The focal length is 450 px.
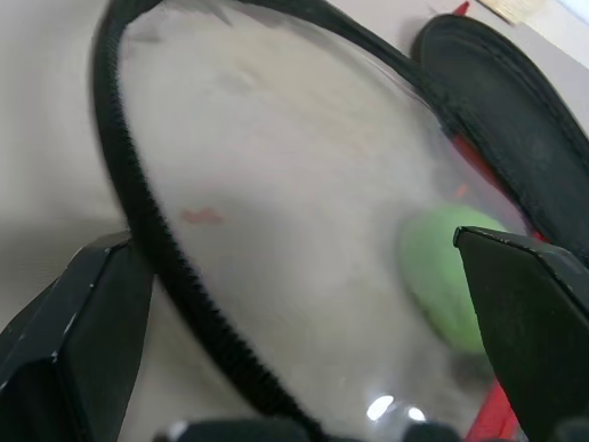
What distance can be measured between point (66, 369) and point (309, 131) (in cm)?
12.9

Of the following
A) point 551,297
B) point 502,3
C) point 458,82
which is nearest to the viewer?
point 551,297

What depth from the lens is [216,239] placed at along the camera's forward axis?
0.406 ft

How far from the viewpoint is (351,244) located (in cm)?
15.6

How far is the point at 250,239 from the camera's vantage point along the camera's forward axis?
0.431ft

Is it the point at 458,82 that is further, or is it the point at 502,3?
the point at 502,3

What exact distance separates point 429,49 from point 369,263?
5.77 inches

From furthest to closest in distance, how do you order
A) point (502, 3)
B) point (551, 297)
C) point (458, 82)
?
1. point (502, 3)
2. point (458, 82)
3. point (551, 297)

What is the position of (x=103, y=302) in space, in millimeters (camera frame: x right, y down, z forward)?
(-30, 13, 70)

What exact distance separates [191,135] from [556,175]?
0.213 meters

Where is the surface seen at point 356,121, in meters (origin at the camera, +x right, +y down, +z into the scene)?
(0.027, -0.043, 0.193)

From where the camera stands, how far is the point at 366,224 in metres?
0.166

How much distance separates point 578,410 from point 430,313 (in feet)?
0.308

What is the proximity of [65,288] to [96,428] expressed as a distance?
0.071 ft

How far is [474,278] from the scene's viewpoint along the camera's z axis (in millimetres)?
98

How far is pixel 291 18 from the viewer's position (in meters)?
0.198

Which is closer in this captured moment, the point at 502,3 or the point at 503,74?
the point at 503,74

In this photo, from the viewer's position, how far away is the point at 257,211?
0.453 feet

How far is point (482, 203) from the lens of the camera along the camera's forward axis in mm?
204

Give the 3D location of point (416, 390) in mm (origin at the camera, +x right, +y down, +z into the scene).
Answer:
(38, 52, 143)

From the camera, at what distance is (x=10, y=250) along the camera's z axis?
9.1 centimetres

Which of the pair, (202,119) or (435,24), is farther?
(435,24)

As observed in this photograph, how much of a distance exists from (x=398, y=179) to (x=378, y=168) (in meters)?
0.012
